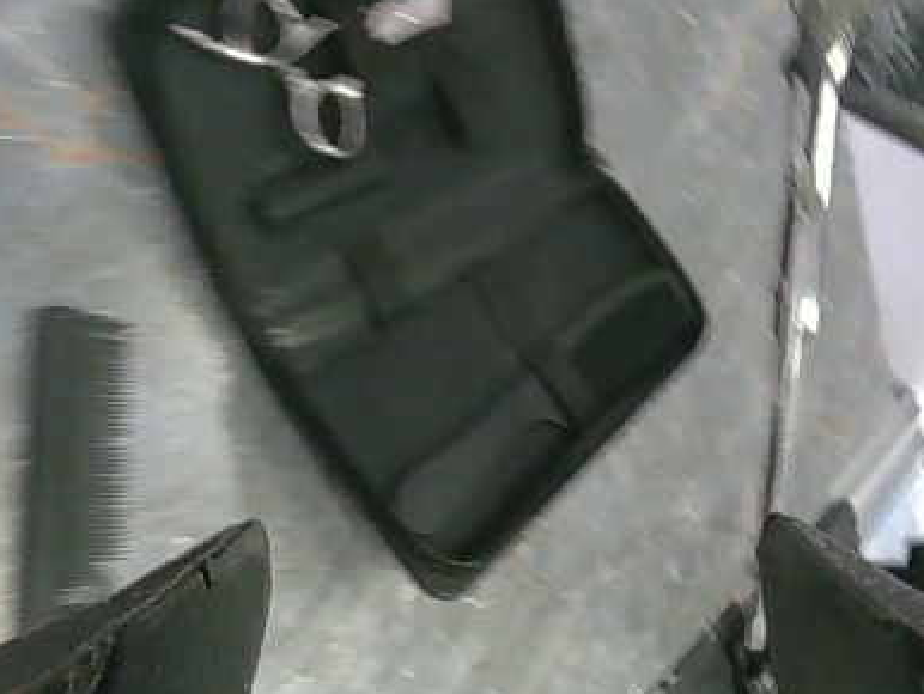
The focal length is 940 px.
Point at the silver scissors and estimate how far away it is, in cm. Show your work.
Position in the image: (300, 32)
Endpoints: (223, 0), (365, 122)
Span in pixels = sqrt((365 - 223)^2 + (122 - 0)^2) = 187 px
Physical span: about 5.9 cm
Depth = focal length * physical span / span in pixels = 940 * 5.9 / 187 = 29.7 cm
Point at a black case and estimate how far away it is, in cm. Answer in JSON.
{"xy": [458, 307], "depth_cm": 35.9}
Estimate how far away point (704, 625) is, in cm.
51.9
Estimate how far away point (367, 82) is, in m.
0.33
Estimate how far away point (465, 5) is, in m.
0.37
